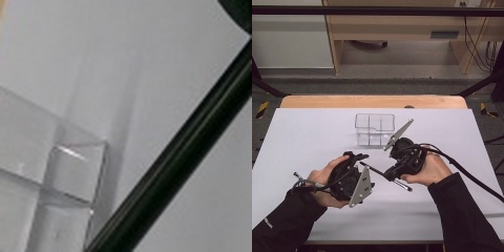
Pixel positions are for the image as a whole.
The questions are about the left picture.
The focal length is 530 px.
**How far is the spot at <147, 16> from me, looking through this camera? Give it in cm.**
35.6 centimetres.

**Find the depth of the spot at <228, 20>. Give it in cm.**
30.5 centimetres.

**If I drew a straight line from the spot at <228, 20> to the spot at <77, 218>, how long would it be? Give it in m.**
0.144 metres.

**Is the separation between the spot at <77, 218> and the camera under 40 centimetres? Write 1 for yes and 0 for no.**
1

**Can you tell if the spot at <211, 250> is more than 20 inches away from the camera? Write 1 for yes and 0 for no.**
0

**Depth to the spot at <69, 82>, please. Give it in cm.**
38.9 centimetres.

